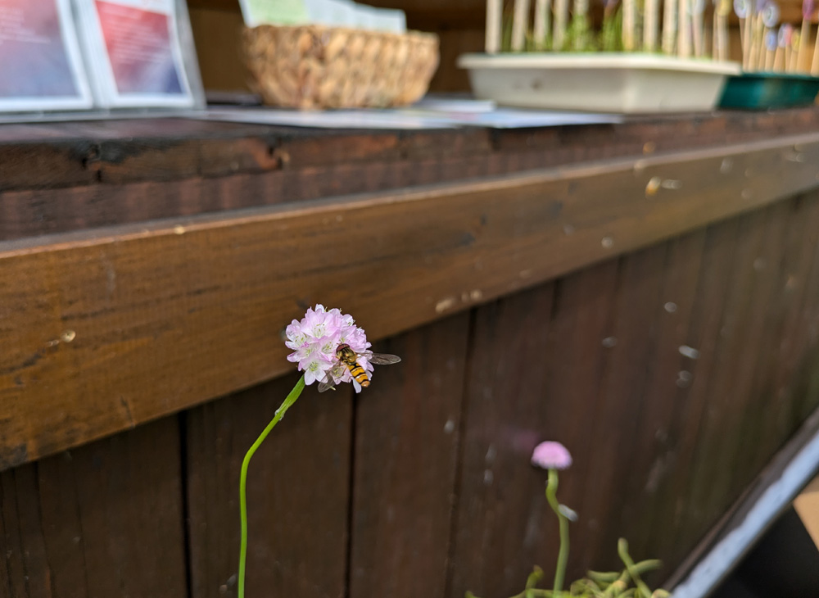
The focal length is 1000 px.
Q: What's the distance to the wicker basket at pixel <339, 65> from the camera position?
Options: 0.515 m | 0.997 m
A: 0.997 m
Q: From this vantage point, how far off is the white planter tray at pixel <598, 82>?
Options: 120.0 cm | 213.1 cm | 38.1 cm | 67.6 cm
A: 120.0 cm
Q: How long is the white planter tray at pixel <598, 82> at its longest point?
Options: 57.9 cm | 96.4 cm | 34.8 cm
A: 34.8 cm
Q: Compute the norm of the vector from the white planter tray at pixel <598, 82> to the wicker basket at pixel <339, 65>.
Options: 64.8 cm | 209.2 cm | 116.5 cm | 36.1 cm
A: 36.1 cm
